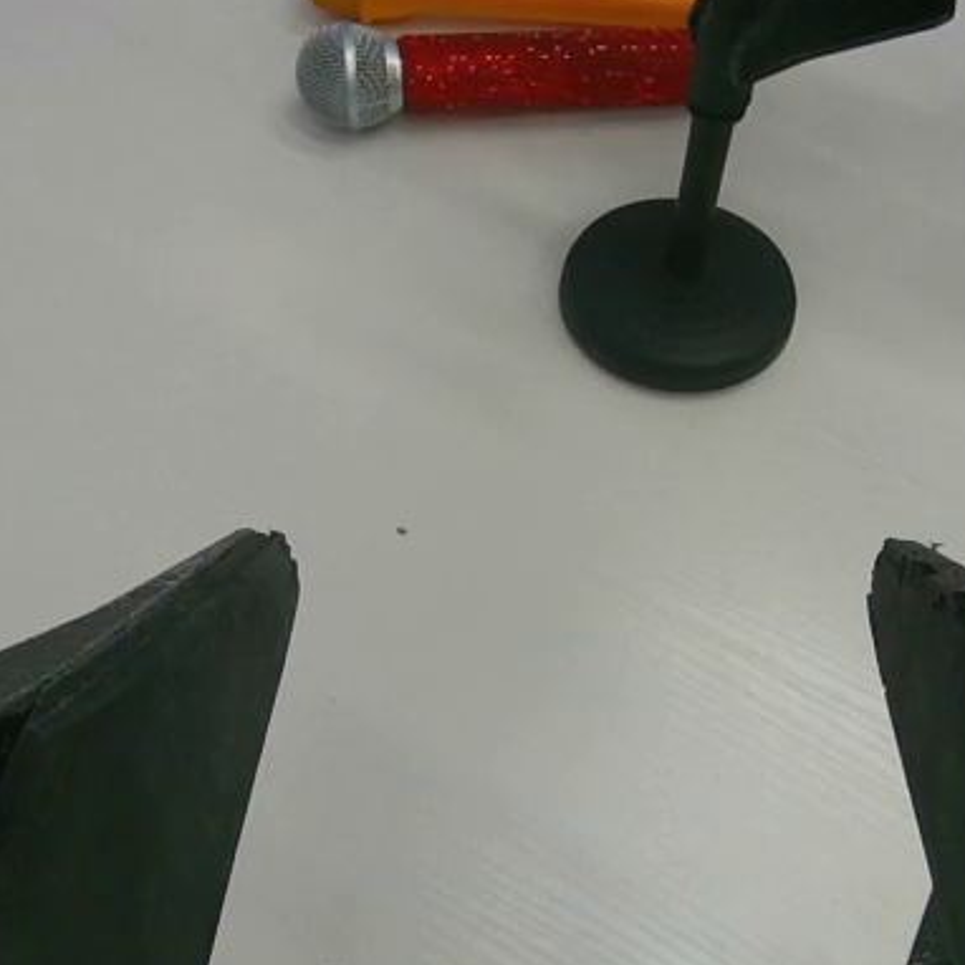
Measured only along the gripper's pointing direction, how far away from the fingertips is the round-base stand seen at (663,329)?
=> approximately 23.4 cm
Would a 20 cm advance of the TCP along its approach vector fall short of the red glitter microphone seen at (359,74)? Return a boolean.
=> true
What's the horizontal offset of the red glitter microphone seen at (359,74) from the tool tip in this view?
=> left by 10.8 cm
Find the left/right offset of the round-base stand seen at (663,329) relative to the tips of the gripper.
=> right by 3.3 cm
